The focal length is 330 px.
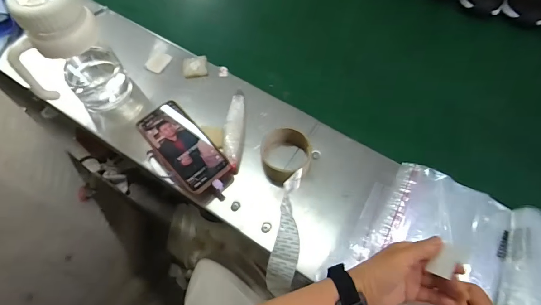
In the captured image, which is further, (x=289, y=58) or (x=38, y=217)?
(x=289, y=58)

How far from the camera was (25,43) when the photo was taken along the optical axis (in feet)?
1.599

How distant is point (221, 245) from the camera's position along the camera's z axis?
3.249 feet

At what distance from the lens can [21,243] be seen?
0.646 m

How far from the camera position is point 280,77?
85.4cm

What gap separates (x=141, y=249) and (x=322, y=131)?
2.712ft

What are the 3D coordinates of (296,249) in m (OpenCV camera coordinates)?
(0.038, 0.142, 0.487)

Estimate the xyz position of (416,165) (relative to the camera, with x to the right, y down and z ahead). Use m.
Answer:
(0.238, 0.021, 0.543)

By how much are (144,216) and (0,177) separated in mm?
621

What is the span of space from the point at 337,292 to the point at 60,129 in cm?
104.1

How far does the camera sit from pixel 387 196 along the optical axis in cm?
52.9

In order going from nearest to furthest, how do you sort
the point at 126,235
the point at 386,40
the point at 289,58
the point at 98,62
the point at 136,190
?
the point at 98,62
the point at 386,40
the point at 289,58
the point at 126,235
the point at 136,190

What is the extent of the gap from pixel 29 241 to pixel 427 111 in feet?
2.611

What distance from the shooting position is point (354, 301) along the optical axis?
14.74 inches

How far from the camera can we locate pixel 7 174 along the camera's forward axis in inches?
21.79

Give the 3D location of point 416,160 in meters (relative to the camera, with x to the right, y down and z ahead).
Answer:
(0.261, 0.014, 0.596)

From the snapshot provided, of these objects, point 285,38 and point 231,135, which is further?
point 285,38

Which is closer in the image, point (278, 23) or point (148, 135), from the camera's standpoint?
point (148, 135)

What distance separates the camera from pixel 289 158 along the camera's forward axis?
0.561 m

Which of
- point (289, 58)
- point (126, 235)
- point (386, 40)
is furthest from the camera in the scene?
point (126, 235)

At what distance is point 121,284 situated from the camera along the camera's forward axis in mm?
1007

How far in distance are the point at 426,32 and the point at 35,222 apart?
0.834m

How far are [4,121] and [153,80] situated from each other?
249 mm
